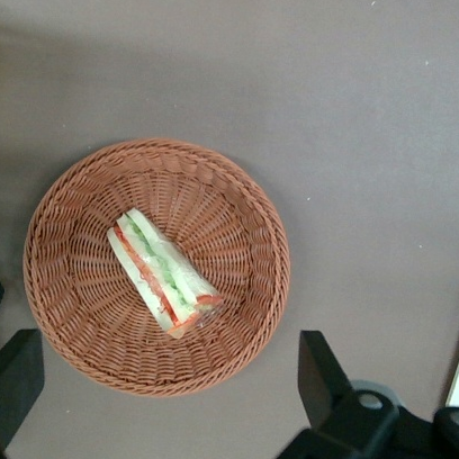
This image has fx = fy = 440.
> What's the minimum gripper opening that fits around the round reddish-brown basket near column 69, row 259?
291 mm
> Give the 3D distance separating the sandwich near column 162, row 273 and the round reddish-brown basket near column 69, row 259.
148 mm
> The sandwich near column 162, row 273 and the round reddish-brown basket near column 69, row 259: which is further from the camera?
the round reddish-brown basket
